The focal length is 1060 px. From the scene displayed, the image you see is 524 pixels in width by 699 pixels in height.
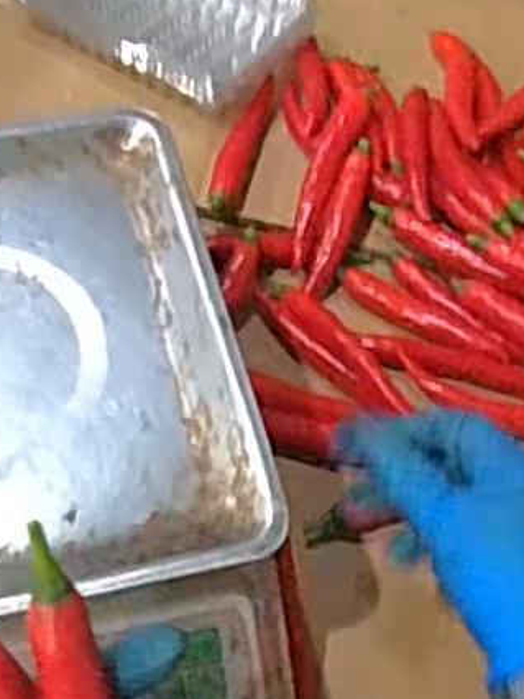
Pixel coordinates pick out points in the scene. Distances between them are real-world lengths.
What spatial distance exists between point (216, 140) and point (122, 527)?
12.26 inches

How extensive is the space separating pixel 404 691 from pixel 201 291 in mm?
210

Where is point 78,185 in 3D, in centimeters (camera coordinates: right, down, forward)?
(-9.2, -8.2, 51.8)

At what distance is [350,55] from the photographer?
0.73 meters

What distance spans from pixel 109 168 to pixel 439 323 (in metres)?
0.21

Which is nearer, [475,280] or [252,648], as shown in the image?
[252,648]

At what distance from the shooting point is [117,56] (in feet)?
2.29

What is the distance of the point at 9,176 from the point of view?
514 millimetres

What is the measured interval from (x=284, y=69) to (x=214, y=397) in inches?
12.06

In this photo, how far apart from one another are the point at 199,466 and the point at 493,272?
23.6cm

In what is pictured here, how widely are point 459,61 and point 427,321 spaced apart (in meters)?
0.20

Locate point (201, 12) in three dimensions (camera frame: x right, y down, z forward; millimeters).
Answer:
(-42, -232, 713)

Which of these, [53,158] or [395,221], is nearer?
[53,158]

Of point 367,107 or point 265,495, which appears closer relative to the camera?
point 265,495

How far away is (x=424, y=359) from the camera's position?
1.941 feet

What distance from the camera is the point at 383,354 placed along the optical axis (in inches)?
23.37

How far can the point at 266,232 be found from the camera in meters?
0.62

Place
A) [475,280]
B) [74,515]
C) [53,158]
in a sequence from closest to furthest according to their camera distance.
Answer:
[74,515]
[53,158]
[475,280]

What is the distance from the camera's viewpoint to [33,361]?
465 mm

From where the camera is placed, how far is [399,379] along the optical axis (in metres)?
0.58

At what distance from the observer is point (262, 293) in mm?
614

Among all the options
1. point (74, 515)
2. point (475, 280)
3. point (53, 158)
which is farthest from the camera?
point (475, 280)

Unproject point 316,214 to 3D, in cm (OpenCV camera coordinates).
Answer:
(3.2, -8.0, 62.2)
